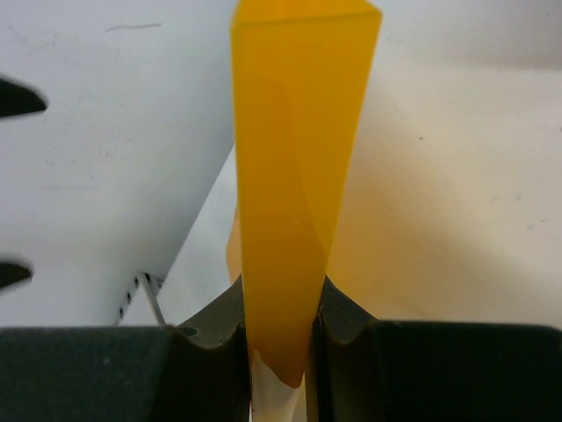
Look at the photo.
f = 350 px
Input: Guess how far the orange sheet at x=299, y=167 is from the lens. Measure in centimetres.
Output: The estimated depth of the orange sheet at x=299, y=167 from the camera is 5.6 centimetres.
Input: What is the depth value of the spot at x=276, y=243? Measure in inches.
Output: Measured from the camera, the spot at x=276, y=243 is 2.5 inches away.
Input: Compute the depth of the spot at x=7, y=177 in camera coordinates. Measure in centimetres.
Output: The spot at x=7, y=177 appears at a camera distance of 46.3 centimetres.
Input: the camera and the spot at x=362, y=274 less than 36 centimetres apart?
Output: yes
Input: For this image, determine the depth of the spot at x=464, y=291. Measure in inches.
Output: The z-distance from the camera to the spot at x=464, y=291 is 7.9 inches.
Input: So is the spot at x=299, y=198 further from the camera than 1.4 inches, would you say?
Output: yes
